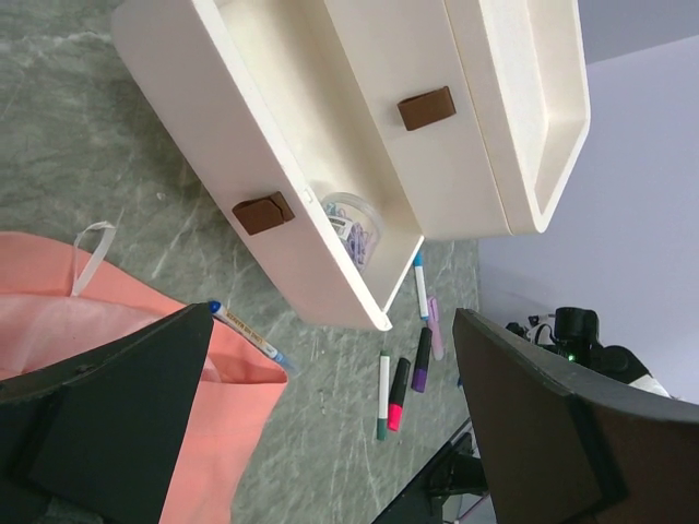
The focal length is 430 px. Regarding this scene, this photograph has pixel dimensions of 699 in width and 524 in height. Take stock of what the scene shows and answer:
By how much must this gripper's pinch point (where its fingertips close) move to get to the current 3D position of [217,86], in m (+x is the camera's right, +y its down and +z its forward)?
(-0.064, -0.114, 0.080)

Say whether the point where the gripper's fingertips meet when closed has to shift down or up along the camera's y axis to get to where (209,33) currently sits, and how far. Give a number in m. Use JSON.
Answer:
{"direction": "up", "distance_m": 0.133}

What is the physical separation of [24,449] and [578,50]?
1.594 feet

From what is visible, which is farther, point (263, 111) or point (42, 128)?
point (42, 128)

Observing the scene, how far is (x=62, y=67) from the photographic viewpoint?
29.0 centimetres

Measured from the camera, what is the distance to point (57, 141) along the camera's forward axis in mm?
285

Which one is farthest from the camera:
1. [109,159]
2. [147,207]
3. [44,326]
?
[147,207]

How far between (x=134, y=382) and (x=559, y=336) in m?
0.793

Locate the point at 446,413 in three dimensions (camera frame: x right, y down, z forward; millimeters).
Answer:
(183, 276, 793)

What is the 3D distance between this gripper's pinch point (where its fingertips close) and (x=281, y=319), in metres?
0.313

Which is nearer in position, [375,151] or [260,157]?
[260,157]

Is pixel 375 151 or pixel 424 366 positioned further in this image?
pixel 424 366

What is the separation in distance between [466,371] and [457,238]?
0.852 ft

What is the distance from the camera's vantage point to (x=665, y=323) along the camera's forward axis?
2.669ft

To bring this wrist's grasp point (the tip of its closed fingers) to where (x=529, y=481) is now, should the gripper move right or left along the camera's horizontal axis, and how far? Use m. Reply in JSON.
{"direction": "right", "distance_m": 0.044}

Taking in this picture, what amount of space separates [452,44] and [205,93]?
15.4cm

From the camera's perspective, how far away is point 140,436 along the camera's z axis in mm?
101

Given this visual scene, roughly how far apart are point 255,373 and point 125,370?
0.296 m

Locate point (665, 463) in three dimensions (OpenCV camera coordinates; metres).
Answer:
(0.039, 0.025, 0.052)

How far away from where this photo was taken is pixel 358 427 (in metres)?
0.561

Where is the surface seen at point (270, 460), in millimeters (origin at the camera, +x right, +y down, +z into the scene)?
(-79, 198, 431)

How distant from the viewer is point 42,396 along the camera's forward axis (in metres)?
0.070

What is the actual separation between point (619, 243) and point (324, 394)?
2.276 feet

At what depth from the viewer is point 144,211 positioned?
334mm

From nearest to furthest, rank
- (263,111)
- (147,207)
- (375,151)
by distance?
(263,111)
(147,207)
(375,151)

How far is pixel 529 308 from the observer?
0.955m

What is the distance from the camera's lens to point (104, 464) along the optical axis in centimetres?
8.6
